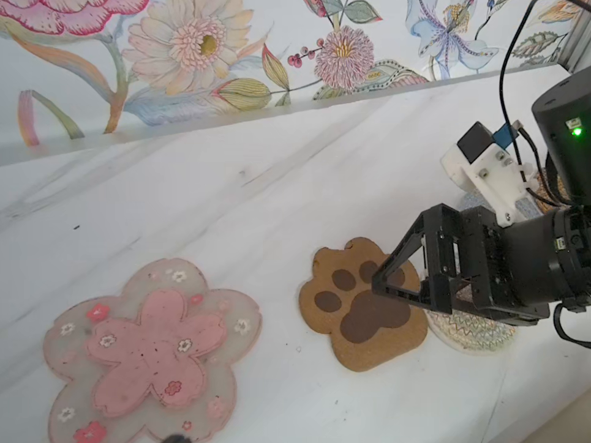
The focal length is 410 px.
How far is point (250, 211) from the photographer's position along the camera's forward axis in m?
0.448

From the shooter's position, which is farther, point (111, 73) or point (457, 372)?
point (111, 73)

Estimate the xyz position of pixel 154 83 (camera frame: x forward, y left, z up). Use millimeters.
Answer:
(521, 151, 146)

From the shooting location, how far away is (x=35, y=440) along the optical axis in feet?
1.071

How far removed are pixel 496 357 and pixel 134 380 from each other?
0.299 meters

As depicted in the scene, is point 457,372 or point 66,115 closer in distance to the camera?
point 457,372

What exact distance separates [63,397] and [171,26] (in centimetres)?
34.4

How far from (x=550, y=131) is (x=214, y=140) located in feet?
1.266

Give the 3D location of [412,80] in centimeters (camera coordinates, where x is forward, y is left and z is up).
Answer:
(64.0, -19.0, 21.2)

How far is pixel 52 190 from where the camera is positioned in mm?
461

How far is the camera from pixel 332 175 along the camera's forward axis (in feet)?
1.578

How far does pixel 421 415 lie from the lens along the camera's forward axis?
1.054ft

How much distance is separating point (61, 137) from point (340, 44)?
1.118 ft

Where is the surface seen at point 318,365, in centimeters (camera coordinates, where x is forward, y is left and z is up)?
(34.9, -2.2, -11.3)

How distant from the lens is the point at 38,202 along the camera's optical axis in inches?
17.81

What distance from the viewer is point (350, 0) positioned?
1.723 ft

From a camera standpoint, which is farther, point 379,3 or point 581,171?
point 379,3

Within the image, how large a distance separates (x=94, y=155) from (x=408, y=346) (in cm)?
37.0

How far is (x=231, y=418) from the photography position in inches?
12.89

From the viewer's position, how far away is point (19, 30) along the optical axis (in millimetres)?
449

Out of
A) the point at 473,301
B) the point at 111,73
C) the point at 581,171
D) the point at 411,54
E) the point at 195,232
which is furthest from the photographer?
the point at 411,54

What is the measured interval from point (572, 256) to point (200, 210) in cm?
34.5

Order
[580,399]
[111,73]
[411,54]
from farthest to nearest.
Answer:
[411,54] → [111,73] → [580,399]
